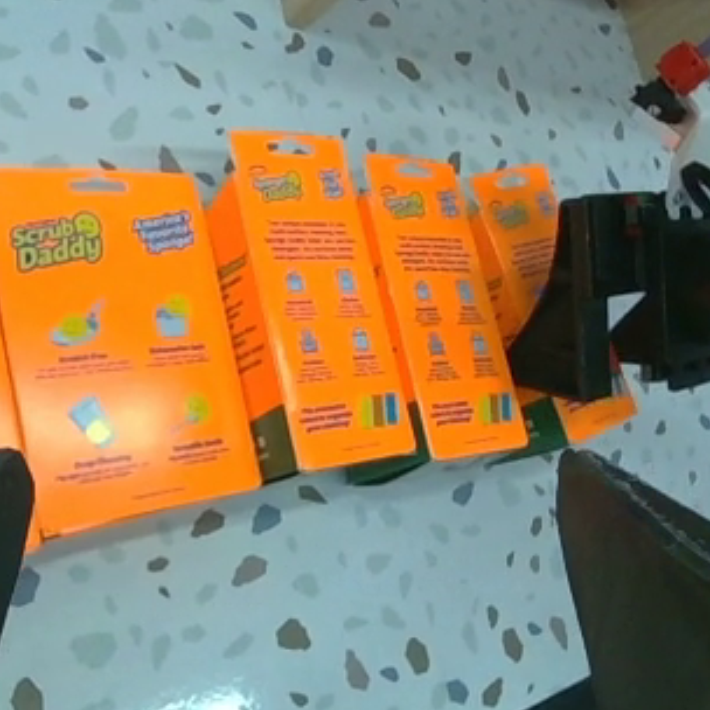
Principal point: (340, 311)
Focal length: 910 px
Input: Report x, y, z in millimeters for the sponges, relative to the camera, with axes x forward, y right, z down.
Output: (385, -90, 12)
